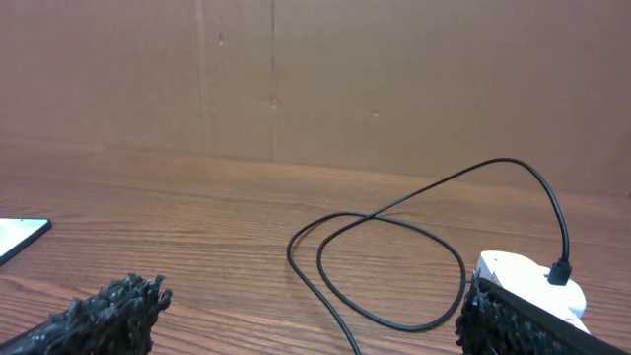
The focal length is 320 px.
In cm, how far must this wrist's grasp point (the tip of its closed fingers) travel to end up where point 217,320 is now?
24.7

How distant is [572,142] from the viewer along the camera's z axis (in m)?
0.548

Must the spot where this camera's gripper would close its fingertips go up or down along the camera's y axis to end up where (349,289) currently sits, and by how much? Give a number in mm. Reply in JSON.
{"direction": "down", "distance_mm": 86}

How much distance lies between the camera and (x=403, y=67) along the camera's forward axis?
1.779 ft

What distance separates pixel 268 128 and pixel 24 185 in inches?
16.32

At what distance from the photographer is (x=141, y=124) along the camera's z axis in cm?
65.5

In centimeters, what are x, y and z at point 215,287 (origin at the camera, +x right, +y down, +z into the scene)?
(-10.3, 11.8, 33.8)

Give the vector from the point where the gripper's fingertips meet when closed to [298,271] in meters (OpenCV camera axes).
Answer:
(-0.016, 0.069, 0.253)

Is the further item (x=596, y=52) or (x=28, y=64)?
(x=28, y=64)

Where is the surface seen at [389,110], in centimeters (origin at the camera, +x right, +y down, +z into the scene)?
(13.8, -11.7, 57.4)

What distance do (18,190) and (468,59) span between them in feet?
2.485

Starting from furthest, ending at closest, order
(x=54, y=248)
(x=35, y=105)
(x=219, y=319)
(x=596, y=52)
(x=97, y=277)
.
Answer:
(x=35, y=105) → (x=596, y=52) → (x=54, y=248) → (x=97, y=277) → (x=219, y=319)

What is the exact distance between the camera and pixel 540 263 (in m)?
0.391

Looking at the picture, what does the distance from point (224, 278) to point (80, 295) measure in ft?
0.465

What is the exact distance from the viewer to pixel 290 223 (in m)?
0.450

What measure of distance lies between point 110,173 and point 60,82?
25.0 cm

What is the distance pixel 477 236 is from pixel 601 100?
32.8 cm

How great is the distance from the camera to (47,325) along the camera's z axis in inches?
2.42

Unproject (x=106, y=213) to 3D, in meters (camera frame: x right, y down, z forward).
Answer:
(-0.296, 0.054, 0.456)

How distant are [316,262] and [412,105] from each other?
1.114ft

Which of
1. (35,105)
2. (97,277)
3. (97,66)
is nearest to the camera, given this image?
(97,277)

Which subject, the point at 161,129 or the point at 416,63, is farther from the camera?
the point at 161,129

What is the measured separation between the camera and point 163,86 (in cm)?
61.8

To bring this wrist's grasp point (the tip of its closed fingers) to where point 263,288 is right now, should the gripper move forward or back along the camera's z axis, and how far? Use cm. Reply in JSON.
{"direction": "forward", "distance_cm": 24.4}

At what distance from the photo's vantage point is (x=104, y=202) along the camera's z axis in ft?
1.578

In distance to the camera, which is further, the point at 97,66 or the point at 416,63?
the point at 97,66

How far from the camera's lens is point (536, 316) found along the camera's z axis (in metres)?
0.069
